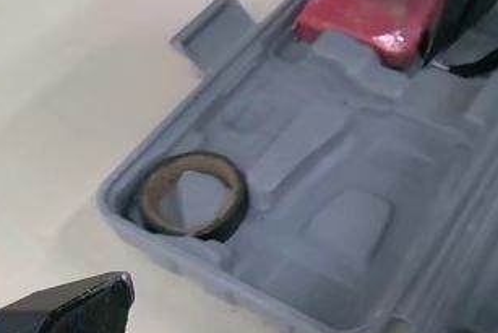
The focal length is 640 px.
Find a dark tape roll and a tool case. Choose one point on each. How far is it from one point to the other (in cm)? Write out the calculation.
Dark tape roll: at (159, 179), depth ~ 25.4 cm
Tool case: at (424, 197), depth ~ 25.2 cm
Gap across the image ~ 10.4 cm
Depth gap = 25.4 - 25.2 = 0.2 cm
Distance = sqrt(gap across the image**2 + depth gap**2) = sqrt(10.4**2 + 0.2**2) = 10.4 cm
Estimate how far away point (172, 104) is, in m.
0.29
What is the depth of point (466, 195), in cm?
23.4
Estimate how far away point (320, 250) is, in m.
0.24
